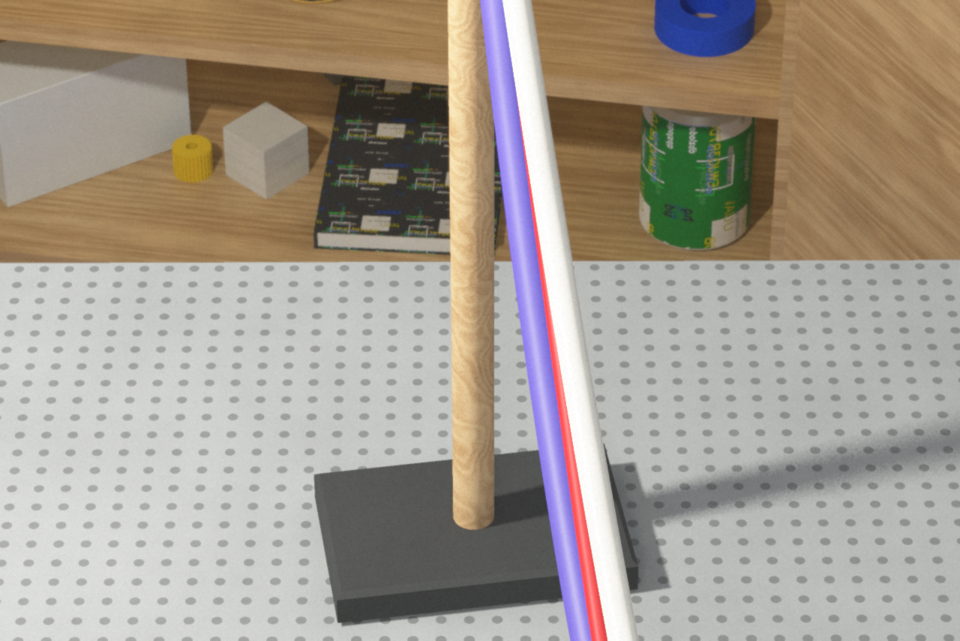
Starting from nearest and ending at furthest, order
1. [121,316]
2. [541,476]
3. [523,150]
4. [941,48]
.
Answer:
[523,150], [541,476], [121,316], [941,48]

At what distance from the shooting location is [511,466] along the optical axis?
1.284 m

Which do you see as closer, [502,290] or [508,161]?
[508,161]

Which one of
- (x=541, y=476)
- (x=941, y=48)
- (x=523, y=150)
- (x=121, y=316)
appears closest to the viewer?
(x=523, y=150)

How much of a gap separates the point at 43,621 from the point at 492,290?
0.200 m

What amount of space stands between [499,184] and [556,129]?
0.092 m

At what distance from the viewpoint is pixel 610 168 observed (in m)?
2.431

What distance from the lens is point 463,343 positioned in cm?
120.5

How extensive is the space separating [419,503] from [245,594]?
0.070m

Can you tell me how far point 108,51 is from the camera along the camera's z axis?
2.391 metres

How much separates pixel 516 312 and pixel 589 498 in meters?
0.419

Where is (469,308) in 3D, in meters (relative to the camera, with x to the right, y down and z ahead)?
(-0.004, -0.004, 1.194)

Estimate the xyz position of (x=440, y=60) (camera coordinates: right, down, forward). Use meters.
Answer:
(-0.024, -0.161, 2.207)

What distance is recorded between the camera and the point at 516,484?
1277 mm

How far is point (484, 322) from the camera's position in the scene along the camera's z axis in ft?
3.935

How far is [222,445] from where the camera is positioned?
4.316 feet

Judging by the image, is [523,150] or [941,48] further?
[941,48]

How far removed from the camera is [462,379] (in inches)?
47.84

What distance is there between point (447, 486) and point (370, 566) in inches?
1.93

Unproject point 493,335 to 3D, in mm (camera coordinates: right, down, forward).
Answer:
(4, 5, 1208)

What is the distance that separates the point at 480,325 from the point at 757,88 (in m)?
1.009

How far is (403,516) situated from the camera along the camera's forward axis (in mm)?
1264
